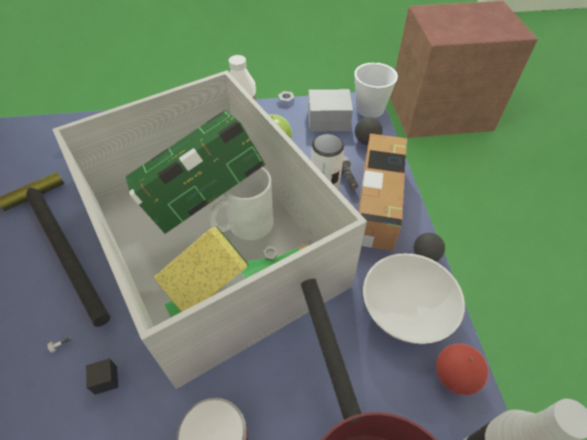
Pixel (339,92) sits 91 cm from the camera.
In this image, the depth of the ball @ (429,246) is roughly 68 cm.
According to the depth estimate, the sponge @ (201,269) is 55 cm from the camera.
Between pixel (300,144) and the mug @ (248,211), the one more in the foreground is the mug @ (248,211).
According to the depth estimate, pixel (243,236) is 73 cm from the camera.
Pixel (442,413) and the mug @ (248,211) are 40 cm apart.
